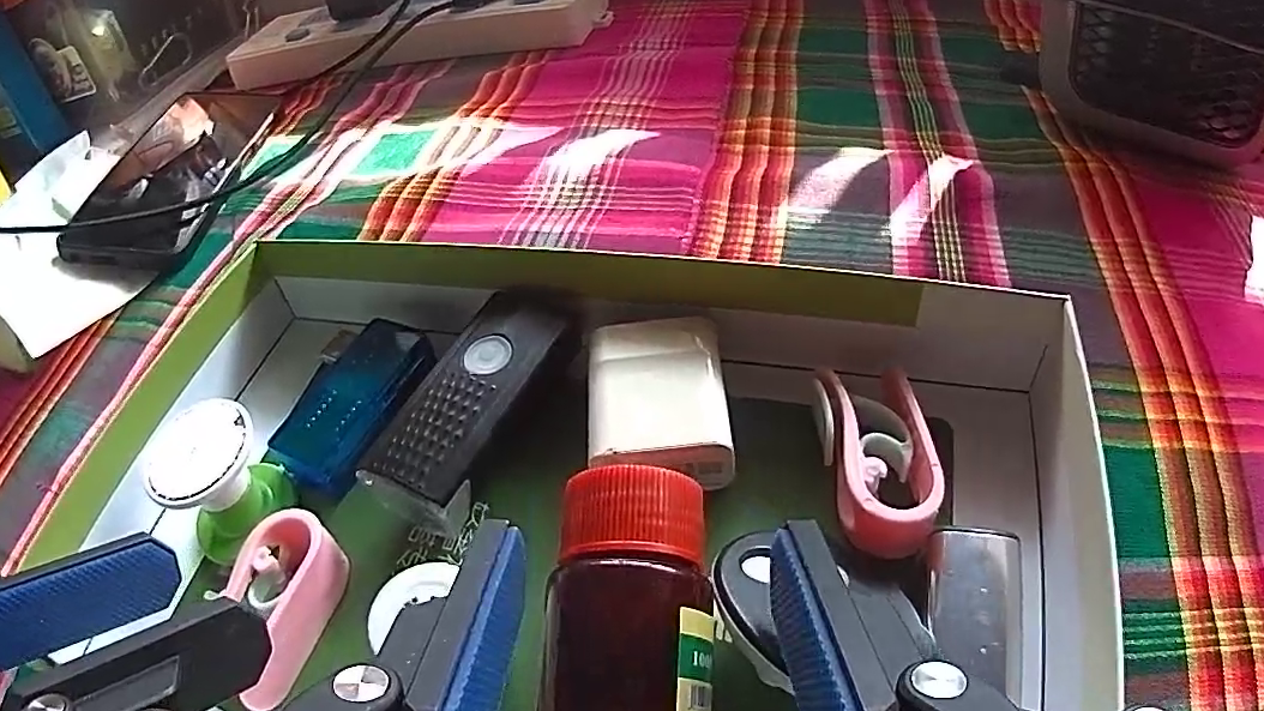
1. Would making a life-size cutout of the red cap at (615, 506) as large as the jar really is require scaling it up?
yes
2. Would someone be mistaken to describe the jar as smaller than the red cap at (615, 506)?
yes
